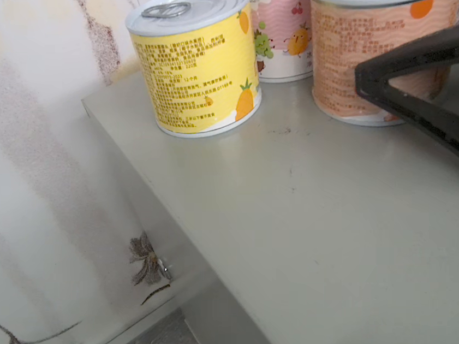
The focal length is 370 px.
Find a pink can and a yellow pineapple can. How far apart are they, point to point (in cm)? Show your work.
Pink can: pixel (281, 27), depth ≈ 23.2 cm
Yellow pineapple can: pixel (197, 61), depth ≈ 19.7 cm
Offset across the image ≈ 6.1 cm
Depth offset = 23.2 - 19.7 = 3.5 cm
Straight-line distance = sqrt(offset across the image^2 + depth offset^2) = sqrt(6.1^2 + 3.5^2) = 7.0 cm
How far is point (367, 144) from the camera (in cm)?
19.0
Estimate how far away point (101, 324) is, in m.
0.55
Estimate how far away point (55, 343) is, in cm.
52.2
